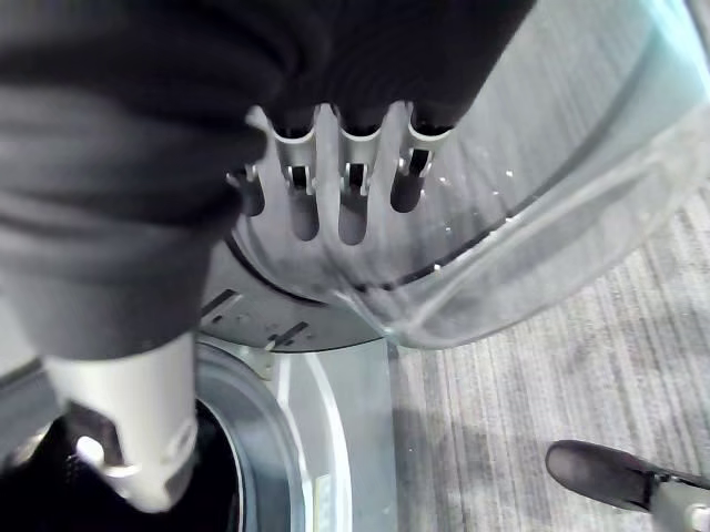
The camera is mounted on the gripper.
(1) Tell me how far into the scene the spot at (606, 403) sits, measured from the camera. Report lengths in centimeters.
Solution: ~50.0 centimeters
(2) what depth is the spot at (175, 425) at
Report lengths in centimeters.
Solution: ~8.7 centimeters
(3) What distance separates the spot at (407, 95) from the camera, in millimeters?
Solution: ~85 millimeters
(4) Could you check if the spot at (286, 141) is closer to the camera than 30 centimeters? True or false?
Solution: true
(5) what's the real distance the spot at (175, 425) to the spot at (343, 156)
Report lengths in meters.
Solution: ~0.114 meters
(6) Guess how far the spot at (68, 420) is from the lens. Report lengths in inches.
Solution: ~3.0 inches
